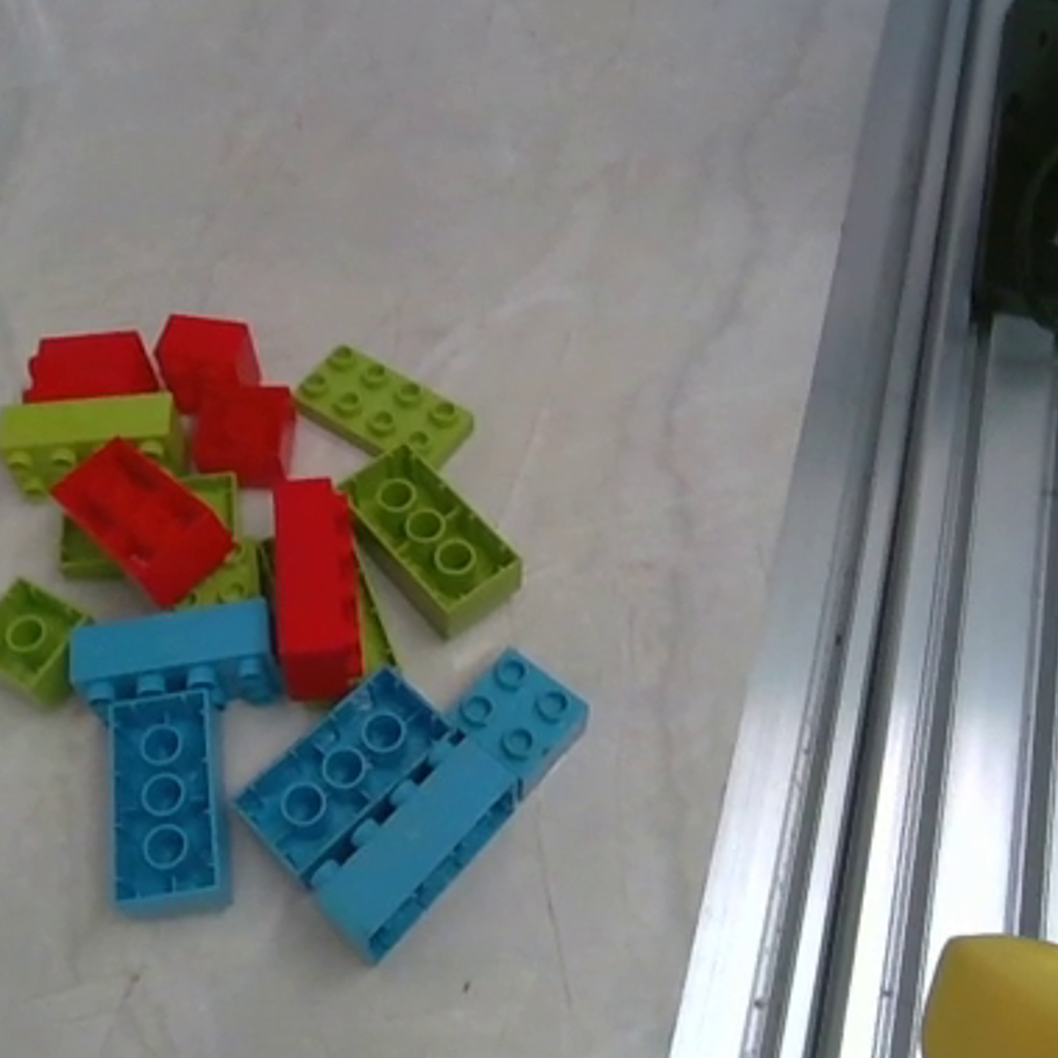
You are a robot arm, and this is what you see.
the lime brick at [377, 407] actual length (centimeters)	6
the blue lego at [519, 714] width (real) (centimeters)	3
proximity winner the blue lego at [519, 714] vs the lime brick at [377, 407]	blue lego
